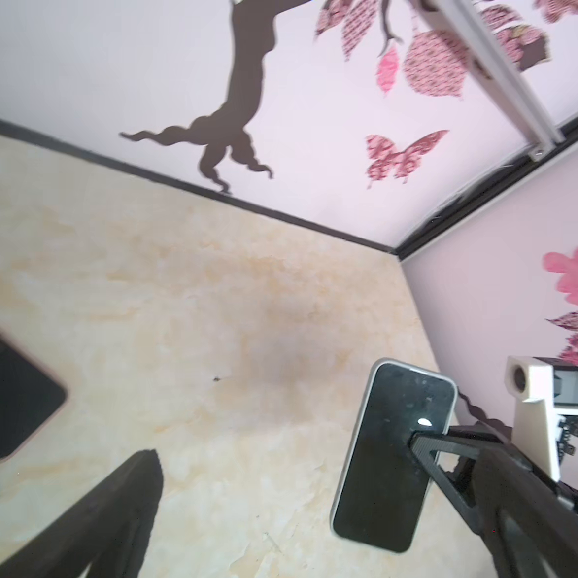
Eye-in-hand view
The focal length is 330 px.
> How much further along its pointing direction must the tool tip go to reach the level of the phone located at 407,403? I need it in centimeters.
14.4 cm
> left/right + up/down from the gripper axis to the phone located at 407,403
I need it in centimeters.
7.8 cm to the right and 12.2 cm down
